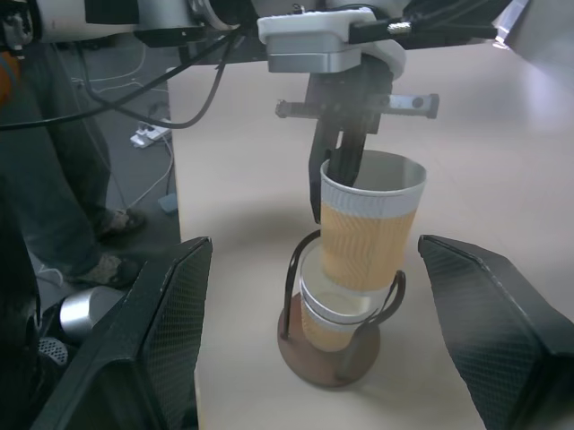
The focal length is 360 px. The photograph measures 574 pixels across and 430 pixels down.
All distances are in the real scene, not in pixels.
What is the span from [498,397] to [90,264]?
3.824 ft

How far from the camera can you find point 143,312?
0.213 feet

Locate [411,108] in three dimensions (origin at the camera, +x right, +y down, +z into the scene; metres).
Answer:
(0.073, -0.060, 0.198)

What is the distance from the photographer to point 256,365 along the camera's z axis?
33.9cm

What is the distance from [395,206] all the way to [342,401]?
0.21m

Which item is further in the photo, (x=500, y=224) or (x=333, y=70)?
(x=500, y=224)

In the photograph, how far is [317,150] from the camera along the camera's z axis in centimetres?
24.8

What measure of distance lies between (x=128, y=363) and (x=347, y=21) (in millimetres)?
173

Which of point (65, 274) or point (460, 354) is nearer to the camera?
point (460, 354)

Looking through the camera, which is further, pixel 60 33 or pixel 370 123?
pixel 60 33

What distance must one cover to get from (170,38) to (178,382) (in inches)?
12.46

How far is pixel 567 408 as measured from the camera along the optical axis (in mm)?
59

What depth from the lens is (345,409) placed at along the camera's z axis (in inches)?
12.35

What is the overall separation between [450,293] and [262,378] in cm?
28.7

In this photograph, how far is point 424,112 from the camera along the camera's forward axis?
7.74 inches

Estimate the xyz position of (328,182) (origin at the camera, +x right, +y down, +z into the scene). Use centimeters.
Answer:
(2.8, -2.0, 21.5)

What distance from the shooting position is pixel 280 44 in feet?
0.62

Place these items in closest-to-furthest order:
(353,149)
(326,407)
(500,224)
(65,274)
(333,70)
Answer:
(333,70), (353,149), (326,407), (500,224), (65,274)

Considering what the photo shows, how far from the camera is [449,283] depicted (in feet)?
0.28

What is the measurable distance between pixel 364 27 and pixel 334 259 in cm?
14.4

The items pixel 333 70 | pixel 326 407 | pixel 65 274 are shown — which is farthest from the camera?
pixel 65 274

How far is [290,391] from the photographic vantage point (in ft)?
1.06

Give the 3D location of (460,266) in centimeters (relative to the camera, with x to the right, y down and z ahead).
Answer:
(4.2, 1.2, 8.2)
